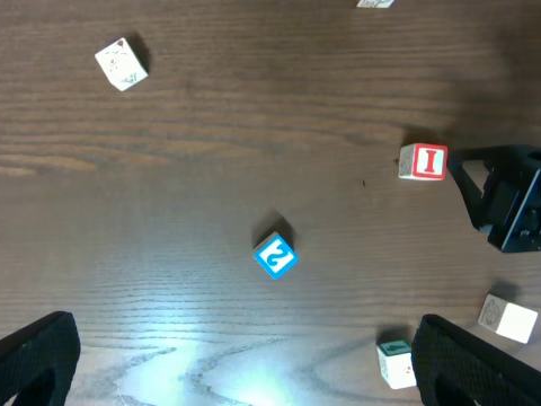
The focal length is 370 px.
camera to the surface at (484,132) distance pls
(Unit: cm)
It's 37.0 cm away.

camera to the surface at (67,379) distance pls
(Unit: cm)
It's 8.8 cm away.

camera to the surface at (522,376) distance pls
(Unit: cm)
It's 6.7 cm away.

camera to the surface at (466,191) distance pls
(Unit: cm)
It's 30.9 cm away.

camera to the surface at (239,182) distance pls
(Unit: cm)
It's 35.2 cm away.

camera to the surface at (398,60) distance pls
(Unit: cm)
It's 36.0 cm away.

